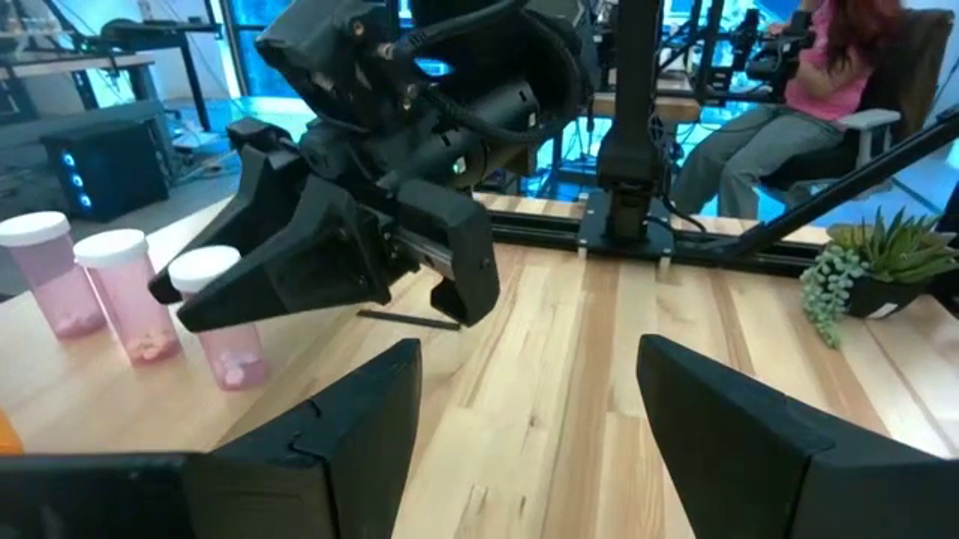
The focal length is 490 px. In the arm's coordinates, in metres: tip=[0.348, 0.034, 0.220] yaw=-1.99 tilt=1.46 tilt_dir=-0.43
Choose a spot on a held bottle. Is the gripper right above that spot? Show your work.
Held bottle: pixel (234, 357)
Going straight down, the gripper lands: below the picture
Gap right in the picture ≈ -0.121 m
Gap up in the picture ≈ 0.090 m
Picture right, in the arm's axes = (cos(yaw), sin(yaw)) = (cos(-1.99), sin(-1.99)) = (-0.407, -0.913)
Picture up, in the arm's axes = (-sin(yaw), cos(yaw)) = (0.913, -0.407)
Move = gap right × picture right + gap up × picture up = -0.121 × (-0.407, -0.913) + 0.090 × (0.913, -0.407) = (0.131, 0.074) m
Target = tip + move = (0.348, 0.034) + (0.131, 0.074) = (0.479, 0.108) m
Length of the move = √(0.131² + 0.074²) = 0.150 m
Lined up (within 0.02 m)? 0.150 ≥ 0.02, so no
